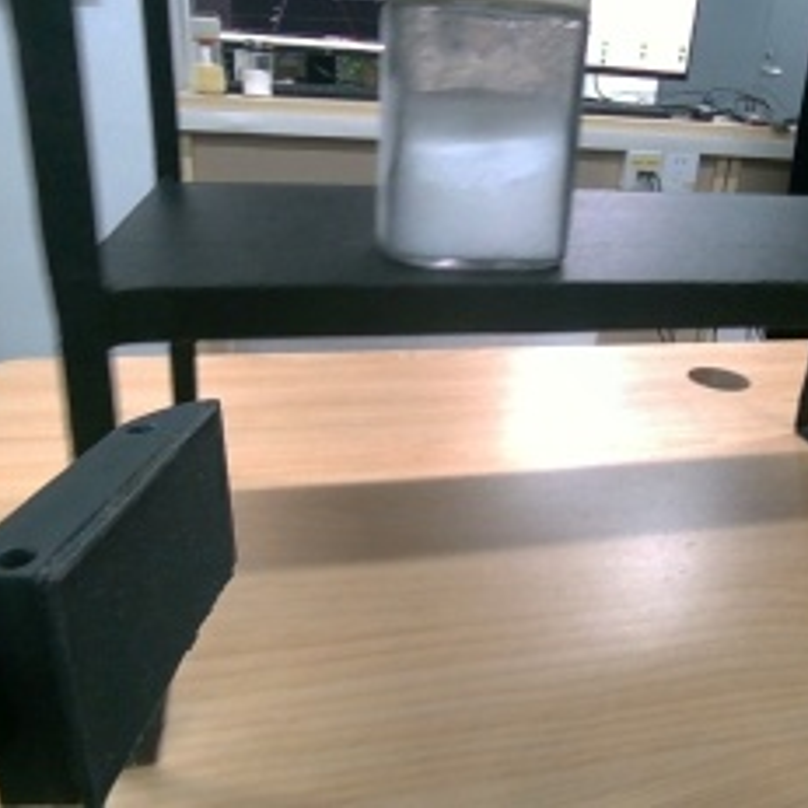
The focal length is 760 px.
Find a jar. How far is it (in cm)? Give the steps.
Pixel: (480, 117)
Endpoints: (384, 116), (580, 120)
Size in pixels = √((580 - 384)² + (120 - 116)²) = 196 px
True size ≈ 6.0 cm
Distance from the camera = focal length · true size / size in pixels = 760 · 6.0 / 196 = 23.3 cm
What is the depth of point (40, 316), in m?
1.53
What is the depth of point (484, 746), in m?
0.27
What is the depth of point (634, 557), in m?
0.39
